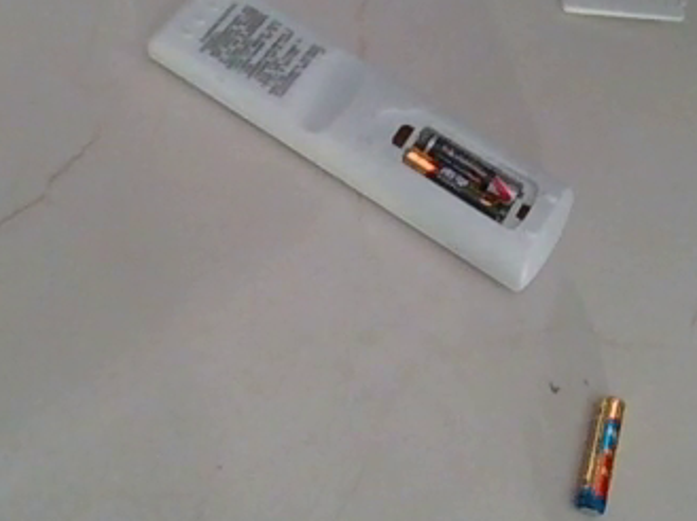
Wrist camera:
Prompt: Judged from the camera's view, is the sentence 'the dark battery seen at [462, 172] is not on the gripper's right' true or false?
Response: False.

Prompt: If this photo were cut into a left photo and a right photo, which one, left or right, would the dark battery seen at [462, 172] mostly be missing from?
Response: Left.

